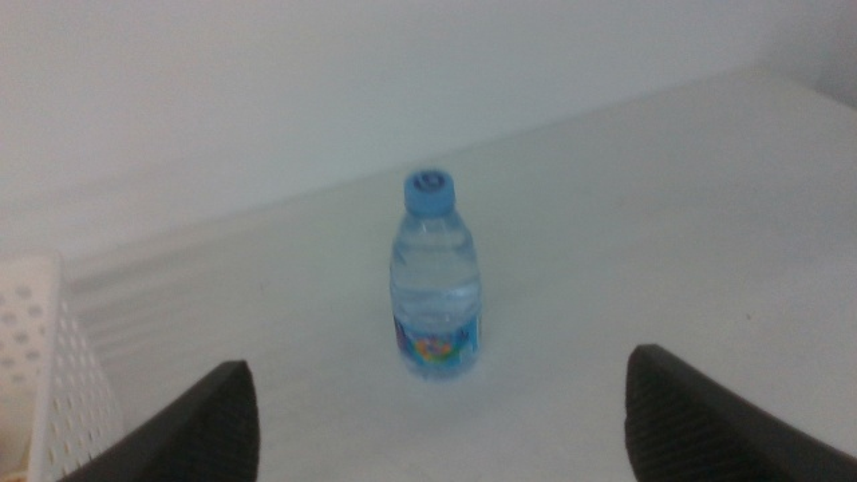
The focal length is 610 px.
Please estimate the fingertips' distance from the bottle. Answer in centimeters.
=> approx. 29.5 cm
